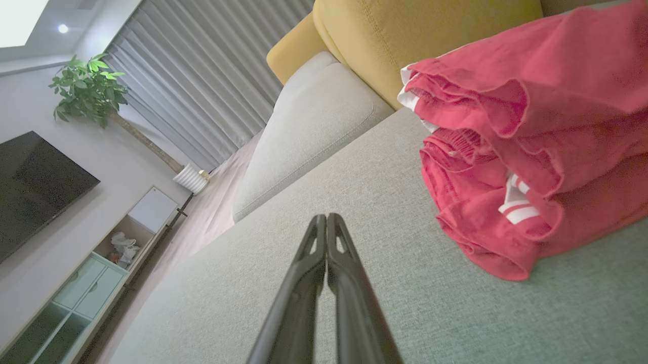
The 3D distance between the point at (293, 222) and the point at (464, 306) comes to 24 cm.
The point at (333, 143) appears at a camera distance of 62 cm.
The point at (293, 222) sits 35 cm from the camera.
Looking at the point at (464, 306) and the point at (151, 314), the camera sits closer to the point at (464, 306).
The point at (421, 338) and the point at (352, 67) differ in depth, and the closer of them is the point at (421, 338).
